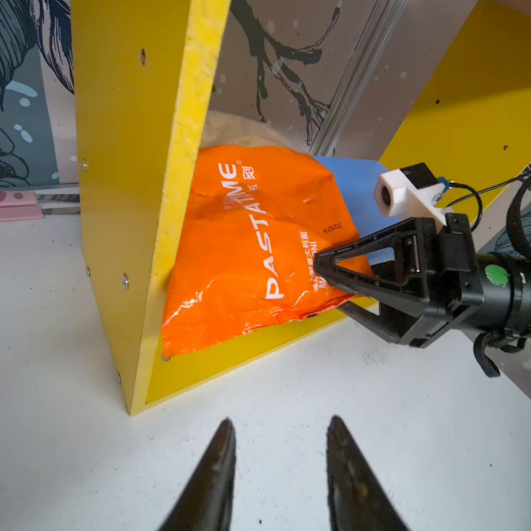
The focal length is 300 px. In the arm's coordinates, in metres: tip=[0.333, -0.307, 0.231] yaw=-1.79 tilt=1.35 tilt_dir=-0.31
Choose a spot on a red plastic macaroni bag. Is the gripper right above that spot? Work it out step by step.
Red plastic macaroni bag: pixel (268, 213)
Going straight down, the gripper lands: below the image
Offset right in the image ≈ 0.004 m
Offset up in the image ≈ 0.158 m
Image right, in the arm's axes = (cos(yaw), sin(yaw)) = (cos(-1.79), sin(-1.79)) = (-0.217, -0.976)
Image up, in the arm's axes = (-sin(yaw), cos(yaw)) = (0.976, -0.217)
Move = offset right × image right + offset up × image up = 0.004 × (-0.217, -0.976) + 0.158 × (0.976, -0.217) = (0.153, -0.038) m
Goal = tip + move = (0.333, -0.307) + (0.153, -0.038) = (0.486, -0.345) m
Length of the move = √(0.153² + (-0.038)²) = 0.158 m
Lined up (within 0.02 m)? 0.158 ≥ 0.02, so no
